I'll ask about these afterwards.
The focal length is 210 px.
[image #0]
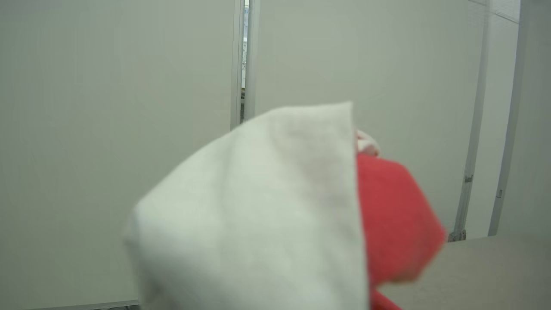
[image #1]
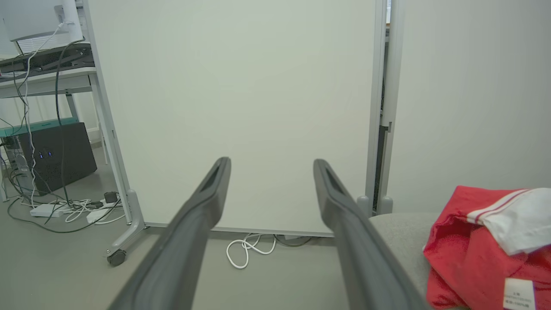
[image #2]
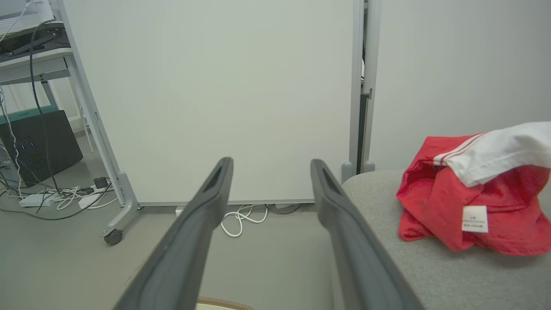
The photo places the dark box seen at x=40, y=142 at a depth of 1488 mm.
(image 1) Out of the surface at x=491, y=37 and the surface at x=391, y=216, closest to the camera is the surface at x=391, y=216.
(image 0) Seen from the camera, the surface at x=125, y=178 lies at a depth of 628 mm.
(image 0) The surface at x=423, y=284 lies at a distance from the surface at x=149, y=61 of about 858 mm.
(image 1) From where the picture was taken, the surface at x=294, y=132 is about 720 mm away.
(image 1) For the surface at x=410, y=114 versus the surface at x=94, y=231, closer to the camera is the surface at x=410, y=114.
